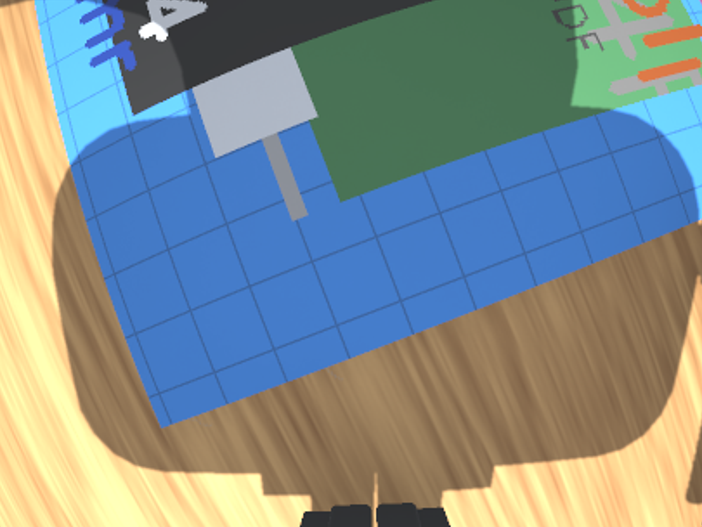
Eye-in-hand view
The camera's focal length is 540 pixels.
Q1. What's the distance to pixel (x=212, y=117) from the camera position in millimeters? Roughly is fine.
A1. 123mm

Q2. Tell me how far into the scene pixel (x=597, y=508) sits, measured from the camera. (Unit: millimeters) Roughly is fine.
A2. 118mm

Q3. the camera and pixel (x=231, y=44) less than 80mm apart? Yes or no?
A3. no

Q4. distance from camera to pixel (x=77, y=4) in millimeters? Roughly is fine.
A4. 125mm

Q5. Give the depth of pixel (x=323, y=340) relative to the camera. (Unit: millimeters) Roughly is fine.
A5. 120mm

Q6. Give the depth of pixel (x=45, y=226) relative to the camera. (Unit: millimeters) Roughly is fine.
A6. 124mm

